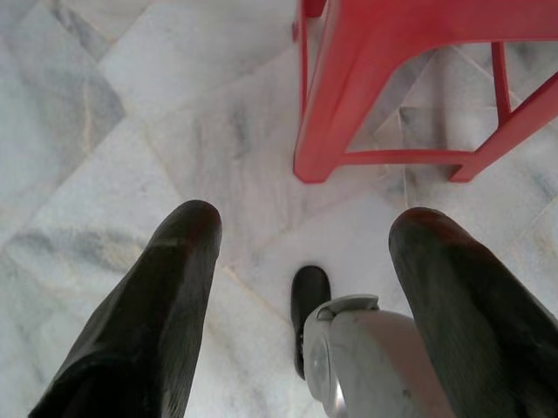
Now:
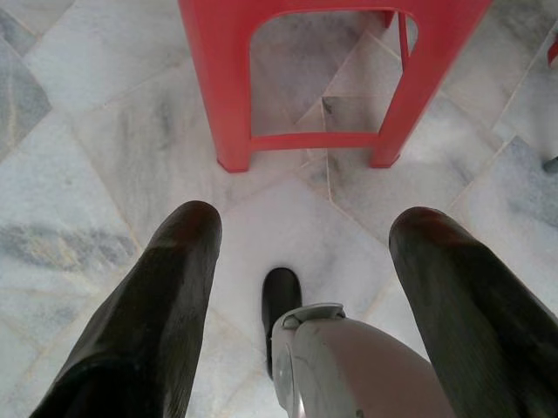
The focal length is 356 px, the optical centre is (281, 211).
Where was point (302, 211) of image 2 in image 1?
[379, 224]
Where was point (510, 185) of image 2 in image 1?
out of view
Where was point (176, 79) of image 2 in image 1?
[250, 87]
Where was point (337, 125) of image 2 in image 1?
[415, 137]
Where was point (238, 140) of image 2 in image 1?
[332, 156]
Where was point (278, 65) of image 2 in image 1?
hidden
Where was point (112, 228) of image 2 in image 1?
hidden
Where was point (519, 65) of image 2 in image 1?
out of view
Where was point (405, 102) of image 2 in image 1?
[522, 124]
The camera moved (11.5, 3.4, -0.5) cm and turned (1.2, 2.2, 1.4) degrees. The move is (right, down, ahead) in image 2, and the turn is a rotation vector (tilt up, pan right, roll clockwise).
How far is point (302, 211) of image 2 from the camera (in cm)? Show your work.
Same point in image 1: (379, 224)
Lens distortion: small
Without the rotation = (379, 224) rotated by (-1.2, -2.2, -1.4) degrees = (365, 229)
Shift in x = 365 - 302 = 63 px
Pixels from centre = 365 - 281 = 84 px
Depth = (focal length * move right - pixels from centre * move ahead) / shift = (356 * 11.5 - 84 * (-0.5)) / 63 = (4094 - (-42)) / 63 = 4136 / 63 = 65.7 cm
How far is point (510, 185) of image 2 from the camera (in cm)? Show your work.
Same point in image 1: out of view, so can't triangulate
Depth ~ 67.7 cm
